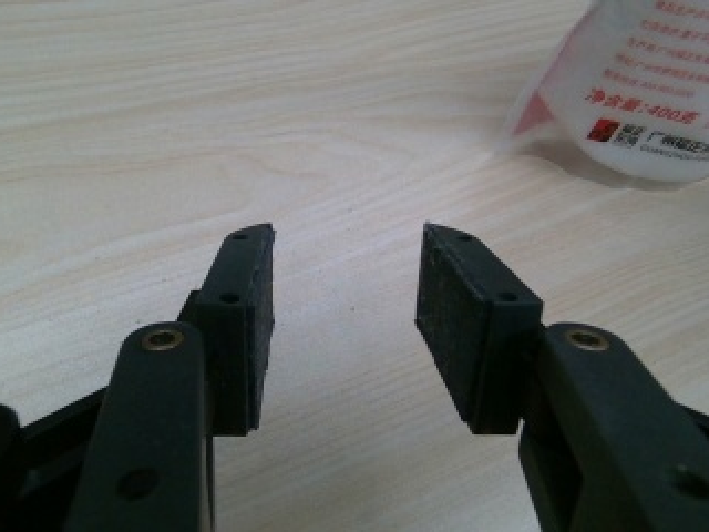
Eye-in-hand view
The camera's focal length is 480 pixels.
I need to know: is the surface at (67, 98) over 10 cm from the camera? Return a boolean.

true

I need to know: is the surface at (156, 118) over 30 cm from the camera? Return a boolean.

false

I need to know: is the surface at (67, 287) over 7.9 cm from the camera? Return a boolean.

true

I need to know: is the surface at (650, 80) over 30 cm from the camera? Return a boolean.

false

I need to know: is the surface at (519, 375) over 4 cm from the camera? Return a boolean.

true

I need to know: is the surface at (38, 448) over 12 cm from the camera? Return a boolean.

false

